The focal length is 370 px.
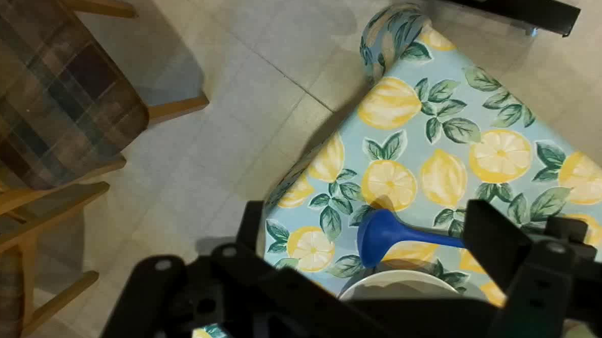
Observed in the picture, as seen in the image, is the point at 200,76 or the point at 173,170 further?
the point at 173,170

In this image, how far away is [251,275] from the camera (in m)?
0.10

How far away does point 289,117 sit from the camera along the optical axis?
1.30 m

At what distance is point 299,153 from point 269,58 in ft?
1.12

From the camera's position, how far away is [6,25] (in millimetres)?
865

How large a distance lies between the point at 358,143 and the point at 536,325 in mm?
450

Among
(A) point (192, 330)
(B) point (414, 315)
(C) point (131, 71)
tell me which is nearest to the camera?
(B) point (414, 315)

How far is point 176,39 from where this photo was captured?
4.205 feet

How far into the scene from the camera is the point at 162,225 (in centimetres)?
149.0

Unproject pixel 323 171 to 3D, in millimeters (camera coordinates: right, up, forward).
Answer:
(32, -3, 538)

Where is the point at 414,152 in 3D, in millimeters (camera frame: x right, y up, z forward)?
(156, 22, 513)

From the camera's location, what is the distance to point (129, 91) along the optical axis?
0.87 m

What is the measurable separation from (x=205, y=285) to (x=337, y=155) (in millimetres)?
430

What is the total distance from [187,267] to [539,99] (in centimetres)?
134.7

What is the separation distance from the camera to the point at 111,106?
2.867 feet

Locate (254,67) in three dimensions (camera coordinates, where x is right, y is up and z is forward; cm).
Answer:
(-15.9, 34.6, 126.5)

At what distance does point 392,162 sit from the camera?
52.1cm

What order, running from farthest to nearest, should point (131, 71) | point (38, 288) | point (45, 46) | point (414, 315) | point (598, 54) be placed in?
point (38, 288) > point (131, 71) > point (598, 54) > point (45, 46) > point (414, 315)

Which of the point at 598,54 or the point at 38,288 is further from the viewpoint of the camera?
the point at 38,288

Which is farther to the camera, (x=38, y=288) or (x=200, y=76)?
(x=38, y=288)

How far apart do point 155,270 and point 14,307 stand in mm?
1356

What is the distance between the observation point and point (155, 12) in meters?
1.27

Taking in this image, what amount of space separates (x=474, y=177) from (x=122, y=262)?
1.50 m
